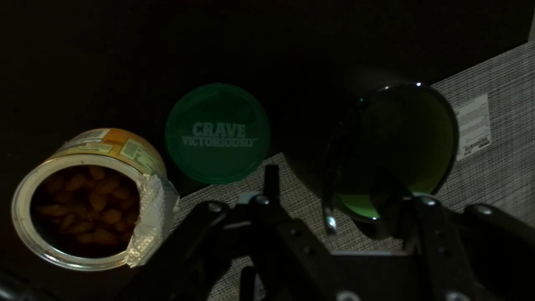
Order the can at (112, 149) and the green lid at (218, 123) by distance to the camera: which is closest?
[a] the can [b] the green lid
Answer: [a]
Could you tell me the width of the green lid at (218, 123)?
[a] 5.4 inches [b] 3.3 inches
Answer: [b]
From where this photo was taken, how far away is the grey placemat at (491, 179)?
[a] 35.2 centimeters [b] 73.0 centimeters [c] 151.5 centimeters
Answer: [a]
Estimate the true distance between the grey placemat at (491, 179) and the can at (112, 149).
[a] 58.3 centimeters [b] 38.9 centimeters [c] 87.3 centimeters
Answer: [b]
